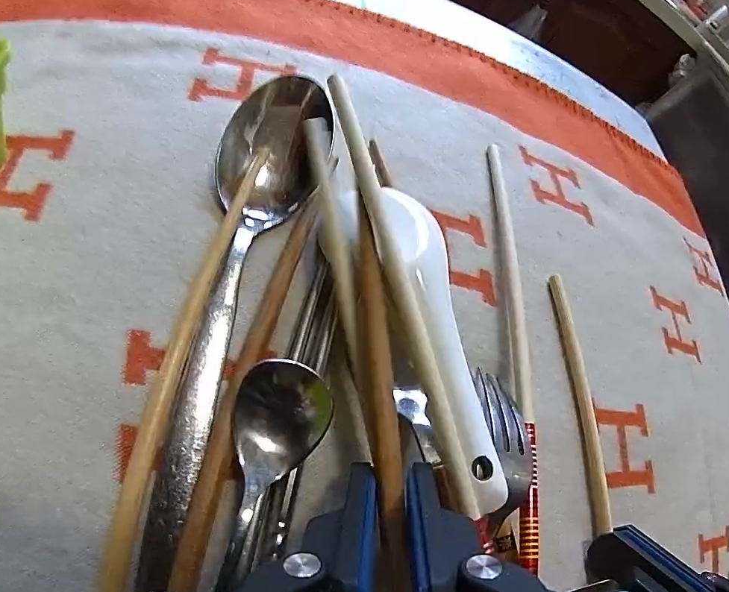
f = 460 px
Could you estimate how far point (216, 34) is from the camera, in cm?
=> around 19.9 cm
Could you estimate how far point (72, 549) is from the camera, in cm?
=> around 8.9 cm
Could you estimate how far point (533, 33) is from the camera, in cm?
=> around 72.5 cm
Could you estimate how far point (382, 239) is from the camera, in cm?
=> around 12.9 cm
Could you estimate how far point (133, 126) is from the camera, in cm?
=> around 15.6 cm
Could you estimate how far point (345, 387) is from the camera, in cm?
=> around 13.9 cm
